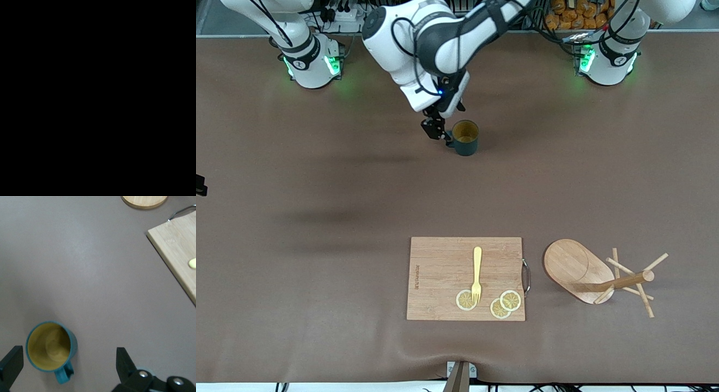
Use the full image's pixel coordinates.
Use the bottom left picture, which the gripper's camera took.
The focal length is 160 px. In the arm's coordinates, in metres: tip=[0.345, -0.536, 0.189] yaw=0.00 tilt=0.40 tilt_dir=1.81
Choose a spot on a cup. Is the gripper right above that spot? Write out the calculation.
Cup: at (48, 345)
Spot straight below the gripper: (84, 349)
Offset right in the picture ≈ -0.082 m
Offset up in the picture ≈ 0.011 m
Picture right, in the arm's axes = (cos(yaw), sin(yaw)) = (cos(0.00), sin(0.00)) = (1.000, 0.000)
Picture up, in the arm's axes = (-sin(yaw), cos(yaw)) = (0.000, 1.000)
Move = offset right * picture right + offset up * picture up = -0.082 * (1.000, 0.000) + 0.011 * (0.000, 1.000) = (-0.082, 0.011) m
Target = tip + move = (0.345, -0.536) + (-0.082, 0.011) = (0.263, -0.525) m
Distance to move = sqrt((-0.082)^2 + 0.011^2) = 0.083 m
Lined up (within 0.02 m)? 0.083 >= 0.02, so no
